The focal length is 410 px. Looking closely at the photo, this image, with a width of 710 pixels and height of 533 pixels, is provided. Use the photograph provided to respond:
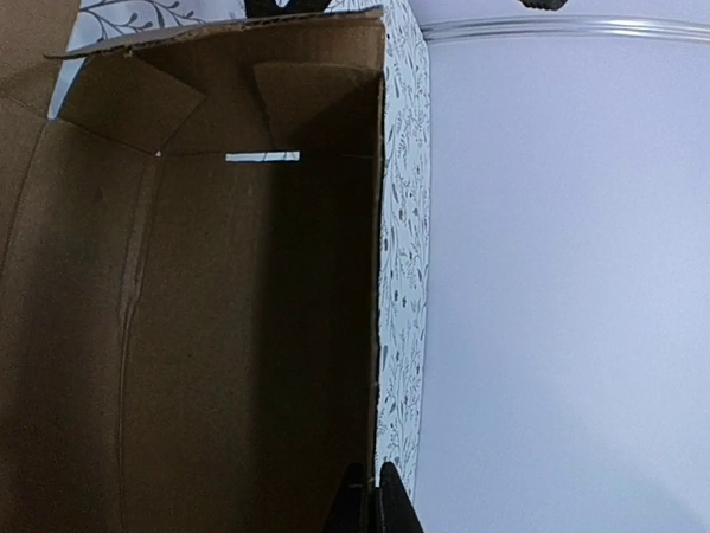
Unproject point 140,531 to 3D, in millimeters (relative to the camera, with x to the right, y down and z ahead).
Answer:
(-97, 118, 137)

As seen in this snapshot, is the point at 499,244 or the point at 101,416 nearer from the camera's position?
the point at 101,416

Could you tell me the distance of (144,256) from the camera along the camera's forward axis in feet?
0.52

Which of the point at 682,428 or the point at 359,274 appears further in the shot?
the point at 682,428

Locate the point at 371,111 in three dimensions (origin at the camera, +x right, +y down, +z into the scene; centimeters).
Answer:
(0.5, -5.2, 12.9)

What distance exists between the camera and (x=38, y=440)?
10.8cm

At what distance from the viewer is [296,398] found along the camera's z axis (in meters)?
0.14

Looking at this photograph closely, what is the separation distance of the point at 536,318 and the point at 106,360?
0.61 metres

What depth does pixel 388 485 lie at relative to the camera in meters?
0.08

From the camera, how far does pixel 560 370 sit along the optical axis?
57.9 centimetres

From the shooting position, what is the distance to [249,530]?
0.434 feet

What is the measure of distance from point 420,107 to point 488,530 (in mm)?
743

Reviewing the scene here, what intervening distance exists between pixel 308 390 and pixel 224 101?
0.347 ft

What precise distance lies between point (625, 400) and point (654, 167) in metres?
0.40

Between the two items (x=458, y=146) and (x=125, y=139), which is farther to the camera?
(x=458, y=146)

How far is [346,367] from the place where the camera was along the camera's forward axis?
134 millimetres

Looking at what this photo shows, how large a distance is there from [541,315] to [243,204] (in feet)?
1.89

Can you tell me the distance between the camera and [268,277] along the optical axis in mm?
149

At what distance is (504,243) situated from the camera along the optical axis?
2.104 ft

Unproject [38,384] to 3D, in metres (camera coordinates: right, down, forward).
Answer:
(-0.116, 0.043, 0.112)

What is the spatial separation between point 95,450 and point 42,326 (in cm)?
5.7
